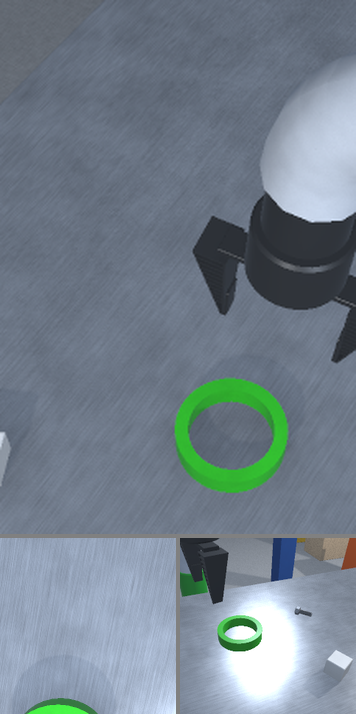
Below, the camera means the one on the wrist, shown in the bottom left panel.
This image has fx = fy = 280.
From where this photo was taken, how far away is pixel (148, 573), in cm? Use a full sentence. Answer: Seen from the camera, pixel (148, 573) lies at a depth of 26.5 cm.
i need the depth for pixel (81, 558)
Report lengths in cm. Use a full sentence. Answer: Pixel (81, 558) is at a depth of 26.5 cm.
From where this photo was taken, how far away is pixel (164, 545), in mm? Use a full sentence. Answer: Along the camera's viewing axis, pixel (164, 545) is 265 mm out.
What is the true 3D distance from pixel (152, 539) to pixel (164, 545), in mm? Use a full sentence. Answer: The 3D distance between pixel (152, 539) and pixel (164, 545) comes to 12 mm.
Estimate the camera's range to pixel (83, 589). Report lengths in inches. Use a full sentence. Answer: The camera sees pixel (83, 589) at a depth of 10.4 in.
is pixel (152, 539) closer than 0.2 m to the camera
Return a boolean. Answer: False
